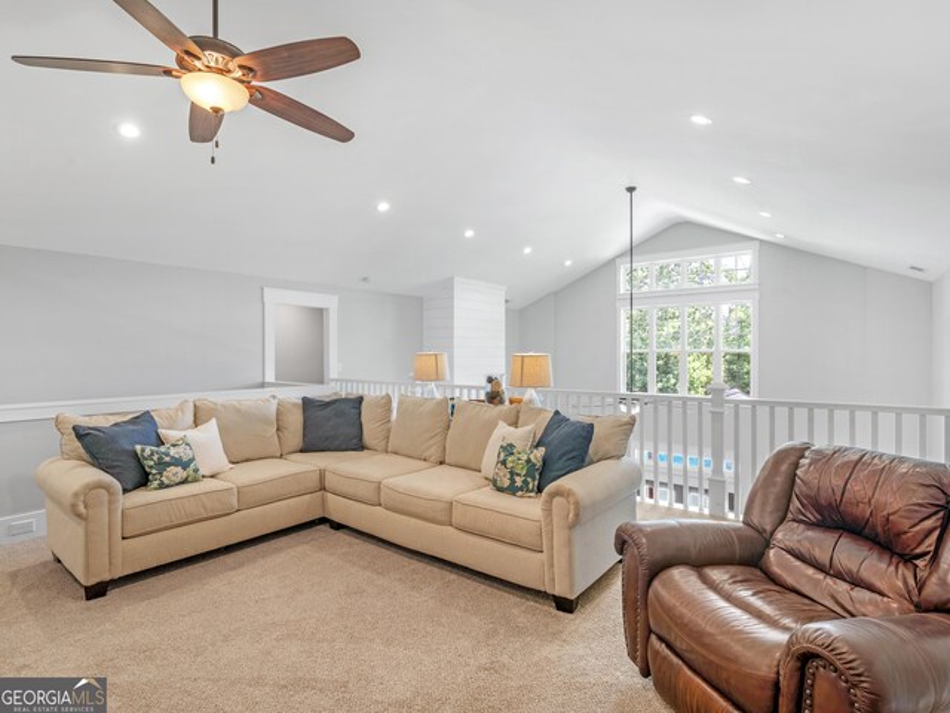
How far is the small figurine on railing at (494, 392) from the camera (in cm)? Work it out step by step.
Opposite edges: (494, 375), (494, 405)
Actual size ≈ 25.5 cm
Apparent size = 405 − 375 = 30 px
Focal length ≈ 520 px
Distance from the camera = focal length × actual size ÷ apparent size = 520 × 25.5 ÷ 30 = 442.0 cm
